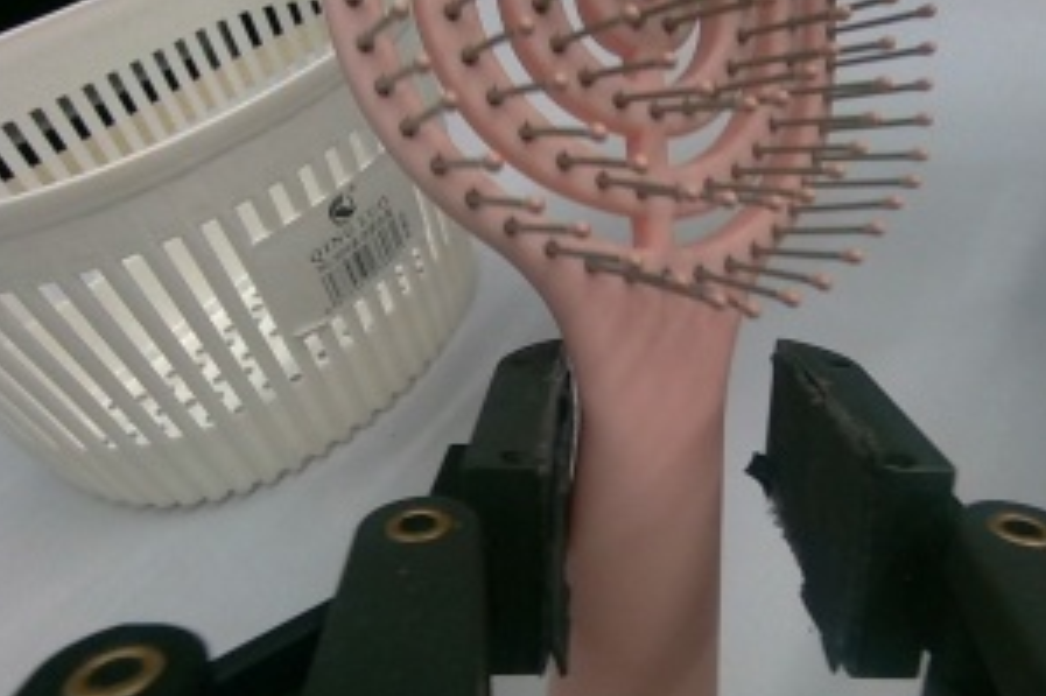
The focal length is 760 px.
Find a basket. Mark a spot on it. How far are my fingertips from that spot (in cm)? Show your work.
Where the fingertips would meet: at (670, 407), depth ~ 11.4 cm
Basket: at (169, 274), depth ~ 15.9 cm
Ahead = object depth - fingertip depth = 15.9 - 11.4 = 4.5 cm
Right of the fingertips ~ -10.1 cm
Down from the fingertips ~ -2.5 cm
Distance = sqrt(ahead**2 + right**2 + down**2) = sqrt(4.5**2 + (-10.1)**2 + (-2.5)**2) = 11.3 cm
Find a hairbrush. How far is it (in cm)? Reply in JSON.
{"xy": [736, 33], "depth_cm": 9.2}
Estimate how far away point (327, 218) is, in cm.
18.0
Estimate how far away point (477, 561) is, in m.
0.07
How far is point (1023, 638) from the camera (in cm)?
5.5
